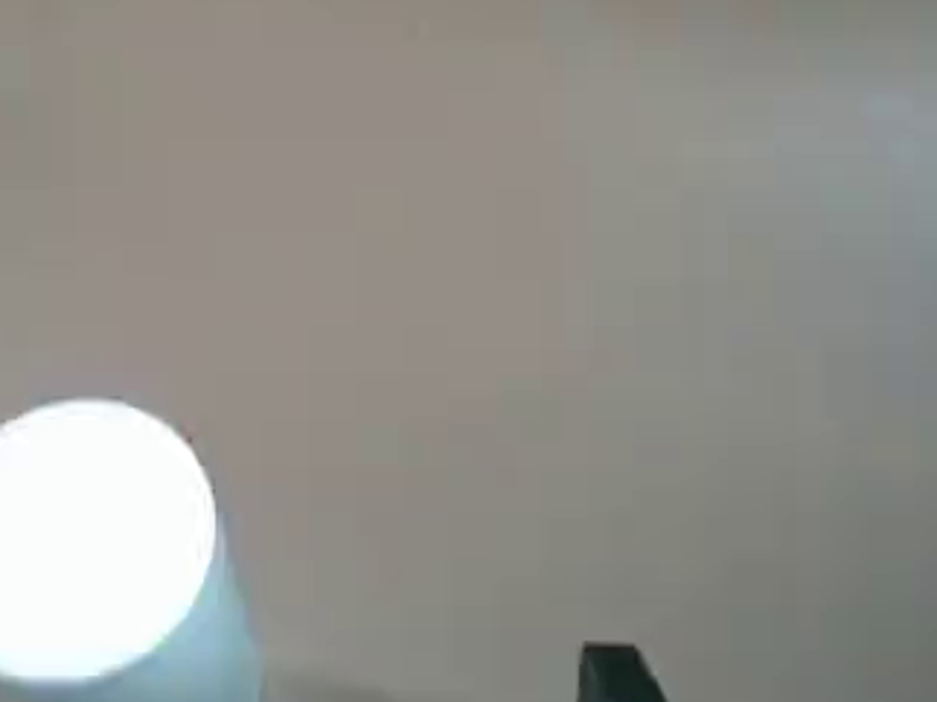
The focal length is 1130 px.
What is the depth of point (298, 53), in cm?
56.3
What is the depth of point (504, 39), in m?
0.562
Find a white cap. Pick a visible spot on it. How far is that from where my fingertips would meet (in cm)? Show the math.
Where the fingertips would meet: at (253, 662), depth ≈ 15.6 cm
White cap: at (71, 540), depth ≈ 23.0 cm
Ahead = object depth - fingertip depth = 23.0 - 15.6 = 7.4 cm
Right of the fingertips ≈ -4.1 cm
Down from the fingertips ≈ -0.1 cm
Straight-line distance = √(ahead² + right² + down²) = √(7.4² + (-4.1)² + (-0.1)²) = 8.5 cm
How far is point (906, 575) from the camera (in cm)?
39.8
